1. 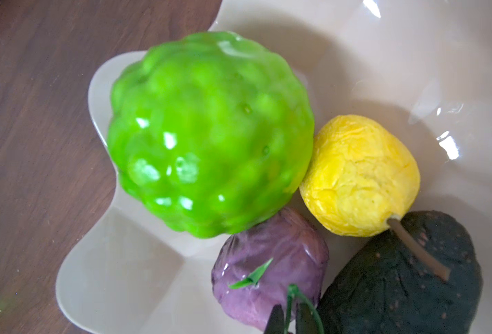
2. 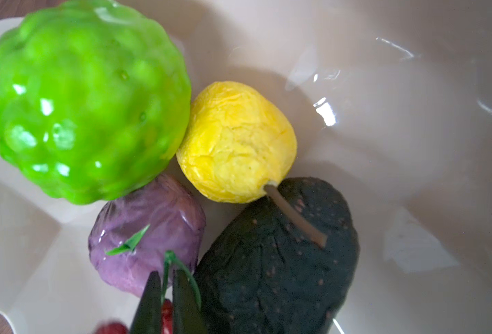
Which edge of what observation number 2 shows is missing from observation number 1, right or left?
right
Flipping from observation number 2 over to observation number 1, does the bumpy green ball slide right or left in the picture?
right
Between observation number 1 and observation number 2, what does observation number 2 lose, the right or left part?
left
